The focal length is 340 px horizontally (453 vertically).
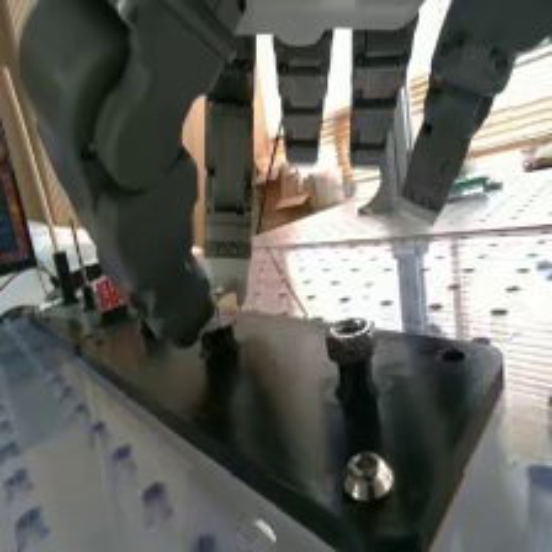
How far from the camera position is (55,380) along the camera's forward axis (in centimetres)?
17.3

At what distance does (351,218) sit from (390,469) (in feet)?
1.539

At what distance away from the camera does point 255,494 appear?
0.078 m

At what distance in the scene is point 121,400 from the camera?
0.446ft

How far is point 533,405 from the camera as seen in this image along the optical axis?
0.271 feet

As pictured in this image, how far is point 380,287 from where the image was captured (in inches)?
7.55

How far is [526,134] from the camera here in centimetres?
215.1

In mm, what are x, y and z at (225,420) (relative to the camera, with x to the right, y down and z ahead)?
(-15, 31, 95)

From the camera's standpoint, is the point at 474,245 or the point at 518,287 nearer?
the point at 518,287

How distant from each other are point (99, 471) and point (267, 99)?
3.843 m

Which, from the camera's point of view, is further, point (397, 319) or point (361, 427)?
point (397, 319)

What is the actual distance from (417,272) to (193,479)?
15.9 centimetres

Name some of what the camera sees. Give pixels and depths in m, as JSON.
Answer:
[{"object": "larger nut", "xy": [351, 331], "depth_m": 0.089}]

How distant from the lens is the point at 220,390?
0.110 metres

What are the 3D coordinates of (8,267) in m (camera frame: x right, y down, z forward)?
(-0.679, -0.014, 0.839)

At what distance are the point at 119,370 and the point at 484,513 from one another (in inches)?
5.32

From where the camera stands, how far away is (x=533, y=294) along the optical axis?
13.9 cm

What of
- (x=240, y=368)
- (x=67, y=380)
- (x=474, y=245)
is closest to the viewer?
(x=240, y=368)
